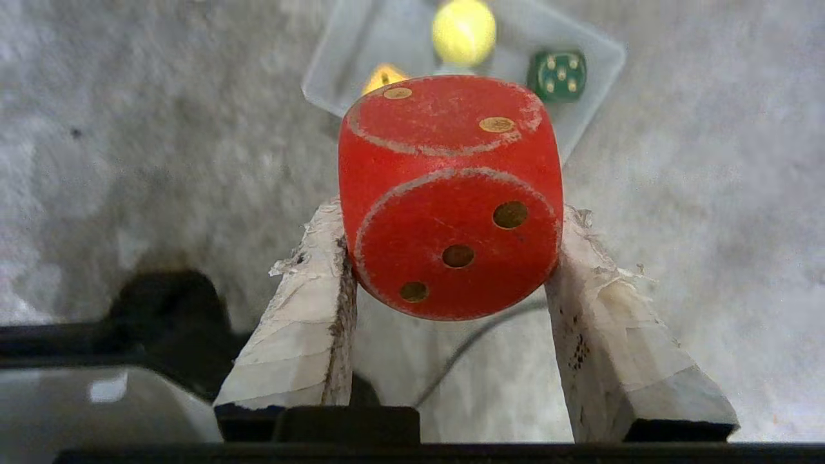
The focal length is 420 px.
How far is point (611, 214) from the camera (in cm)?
49.4
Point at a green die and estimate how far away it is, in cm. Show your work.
Location: (557, 75)
Edge pixels: (527, 76), (586, 76)
Apparent size = 586 - 527 = 59 px
Physical size ≈ 5.6 cm
Distance = focal length * physical size / apparent size = 420 * 5.6 / 59 = 39.9 cm
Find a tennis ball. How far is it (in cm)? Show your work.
Location: (465, 21)
Edge pixels: (432, 33), (495, 33)
Apparent size = 495 - 432 = 63 px
Physical size ≈ 6.3 cm
Distance = focal length * physical size / apparent size = 420 * 6.3 / 63 = 42.0 cm
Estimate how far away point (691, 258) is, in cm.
50.5
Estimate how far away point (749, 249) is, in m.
0.505
